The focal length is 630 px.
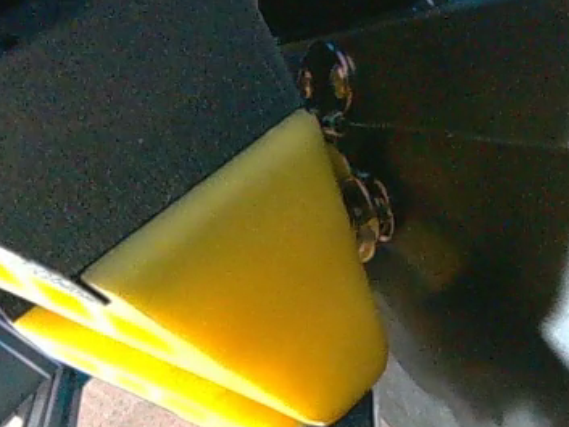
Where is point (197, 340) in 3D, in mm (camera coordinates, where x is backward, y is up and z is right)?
(-76, -15, -10)

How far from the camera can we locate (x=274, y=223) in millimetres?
78

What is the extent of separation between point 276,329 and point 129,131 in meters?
0.030

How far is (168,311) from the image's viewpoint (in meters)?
0.074

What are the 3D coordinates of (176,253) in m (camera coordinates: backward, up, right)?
(-0.073, -0.005, -0.012)

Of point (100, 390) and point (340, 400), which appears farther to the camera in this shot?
point (100, 390)

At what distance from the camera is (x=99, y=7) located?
8.0 cm

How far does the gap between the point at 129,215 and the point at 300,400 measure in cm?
3.2

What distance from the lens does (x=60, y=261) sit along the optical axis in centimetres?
7.3

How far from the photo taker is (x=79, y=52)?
0.079 m

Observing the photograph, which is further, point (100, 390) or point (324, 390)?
point (100, 390)

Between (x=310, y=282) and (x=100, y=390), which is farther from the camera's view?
(x=100, y=390)

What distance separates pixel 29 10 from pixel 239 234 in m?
0.054

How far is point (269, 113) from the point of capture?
8.0cm

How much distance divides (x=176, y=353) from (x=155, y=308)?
12mm

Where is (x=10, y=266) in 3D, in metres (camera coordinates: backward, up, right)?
(-0.082, -0.007, -0.035)

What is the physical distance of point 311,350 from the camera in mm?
81

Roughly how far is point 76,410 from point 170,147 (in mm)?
554

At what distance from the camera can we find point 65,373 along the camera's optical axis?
682mm

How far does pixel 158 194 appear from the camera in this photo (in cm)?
7.6
